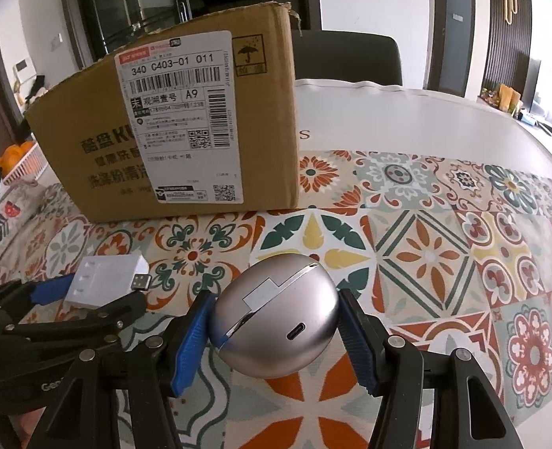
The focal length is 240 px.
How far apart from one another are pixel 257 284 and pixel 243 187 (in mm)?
97

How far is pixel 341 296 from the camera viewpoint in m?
0.106

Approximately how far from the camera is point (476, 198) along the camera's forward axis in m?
0.193

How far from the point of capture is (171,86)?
0.391ft

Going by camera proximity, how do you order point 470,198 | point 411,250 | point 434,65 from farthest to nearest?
1. point 434,65
2. point 470,198
3. point 411,250

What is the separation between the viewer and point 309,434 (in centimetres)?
9.3

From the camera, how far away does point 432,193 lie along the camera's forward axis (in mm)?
203

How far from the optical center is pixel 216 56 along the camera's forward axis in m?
0.107

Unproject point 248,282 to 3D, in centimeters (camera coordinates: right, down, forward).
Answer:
(-1.2, 2.5, 10.3)

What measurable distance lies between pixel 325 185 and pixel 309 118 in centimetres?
15.1

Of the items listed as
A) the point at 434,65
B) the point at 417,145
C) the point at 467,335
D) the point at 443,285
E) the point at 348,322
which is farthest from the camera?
the point at 434,65

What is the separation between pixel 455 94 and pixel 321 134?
3.736m

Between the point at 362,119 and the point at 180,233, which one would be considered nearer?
the point at 180,233

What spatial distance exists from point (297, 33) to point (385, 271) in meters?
0.686

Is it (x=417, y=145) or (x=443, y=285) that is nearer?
(x=443, y=285)

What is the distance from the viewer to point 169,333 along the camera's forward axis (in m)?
0.078

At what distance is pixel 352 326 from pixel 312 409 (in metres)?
0.063

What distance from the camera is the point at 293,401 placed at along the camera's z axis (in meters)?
0.108

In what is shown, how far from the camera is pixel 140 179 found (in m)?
0.173

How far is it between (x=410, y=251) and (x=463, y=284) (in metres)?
0.052

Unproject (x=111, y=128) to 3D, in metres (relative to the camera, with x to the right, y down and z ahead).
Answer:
(-0.117, -0.070, 0.136)

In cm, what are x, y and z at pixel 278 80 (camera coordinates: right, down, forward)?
(0.2, -8.1, 12.0)

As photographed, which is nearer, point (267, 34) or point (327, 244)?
point (267, 34)
